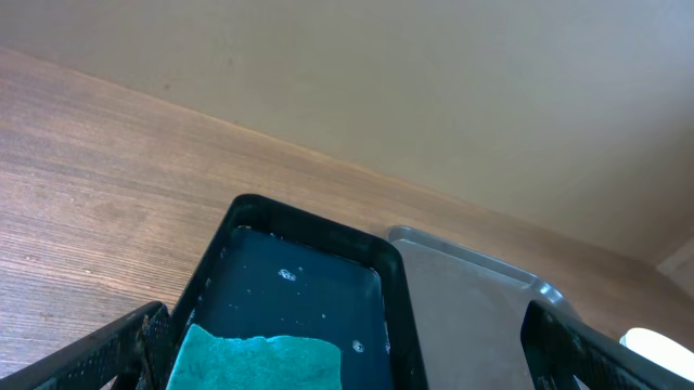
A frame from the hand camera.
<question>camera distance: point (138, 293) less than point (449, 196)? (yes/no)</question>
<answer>yes</answer>
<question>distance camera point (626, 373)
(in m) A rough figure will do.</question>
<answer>The distance between the camera and point (626, 373) comes out to 0.06 metres.</answer>
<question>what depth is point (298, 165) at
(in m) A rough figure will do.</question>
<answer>As far as I can tell, point (298, 165) is 0.55 metres from the camera.</answer>
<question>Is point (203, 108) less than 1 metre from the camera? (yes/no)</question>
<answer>yes</answer>
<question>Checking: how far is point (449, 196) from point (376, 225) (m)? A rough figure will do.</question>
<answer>Measured point to point, point (449, 196) and point (376, 225) are 0.26 metres apart.</answer>
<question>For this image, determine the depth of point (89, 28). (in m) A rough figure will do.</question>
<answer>The distance from the camera to point (89, 28) is 0.49 metres.</answer>
